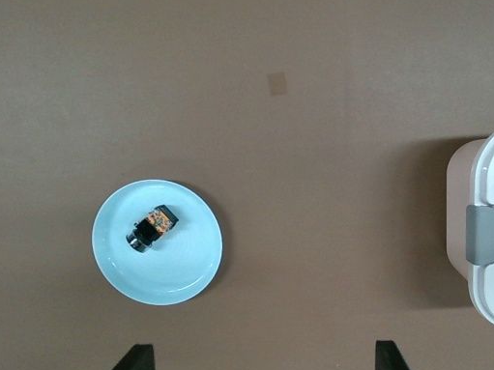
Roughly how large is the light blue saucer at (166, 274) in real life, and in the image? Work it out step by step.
Actual size ~ 18.7 cm
Opposite edges: (92, 242), (221, 242)
Apparent size = 221 - 92 = 129 px
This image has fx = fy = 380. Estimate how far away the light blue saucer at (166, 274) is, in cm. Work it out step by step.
Depth = focal length * actual size / apparent size = 380 * 18.7 / 129 = 55.1 cm
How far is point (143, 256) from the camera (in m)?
0.55
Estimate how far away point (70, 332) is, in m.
0.58
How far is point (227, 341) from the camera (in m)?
0.58
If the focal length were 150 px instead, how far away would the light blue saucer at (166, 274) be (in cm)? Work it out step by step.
Depth = focal length * actual size / apparent size = 150 * 18.7 / 129 = 21.7 cm
